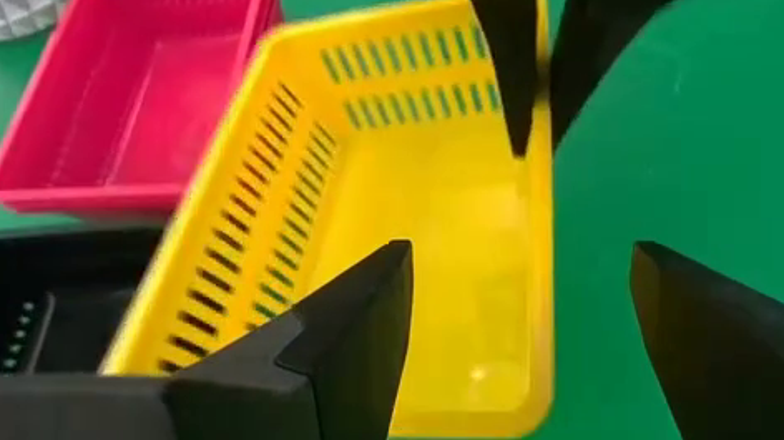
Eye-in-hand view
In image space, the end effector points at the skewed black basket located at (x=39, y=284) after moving down.
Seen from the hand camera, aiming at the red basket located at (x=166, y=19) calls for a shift up.
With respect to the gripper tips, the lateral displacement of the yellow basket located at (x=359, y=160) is 6.0 cm left.
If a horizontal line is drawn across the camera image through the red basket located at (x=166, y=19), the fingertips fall below it.
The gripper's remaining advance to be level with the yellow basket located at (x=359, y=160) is 12.5 cm.
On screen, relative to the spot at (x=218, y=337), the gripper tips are higher.
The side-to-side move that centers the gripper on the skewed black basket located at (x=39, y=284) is 23.0 cm left.
